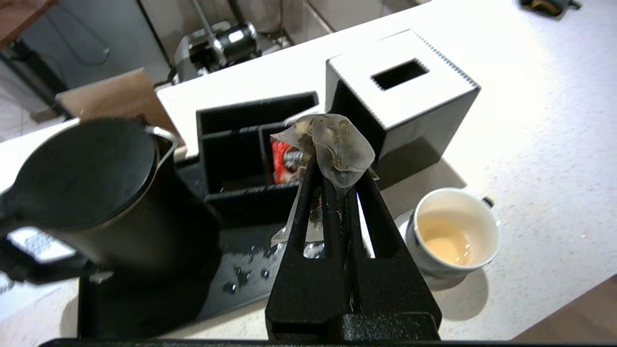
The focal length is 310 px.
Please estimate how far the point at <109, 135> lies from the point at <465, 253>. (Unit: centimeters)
Approximately 39.4 centimeters
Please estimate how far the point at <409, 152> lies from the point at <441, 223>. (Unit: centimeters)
Approximately 9.7 centimeters
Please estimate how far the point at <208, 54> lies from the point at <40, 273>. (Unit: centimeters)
Approximately 138.7 centimeters
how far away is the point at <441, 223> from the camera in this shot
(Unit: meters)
Approximately 0.375 meters
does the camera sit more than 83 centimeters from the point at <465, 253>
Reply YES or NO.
NO
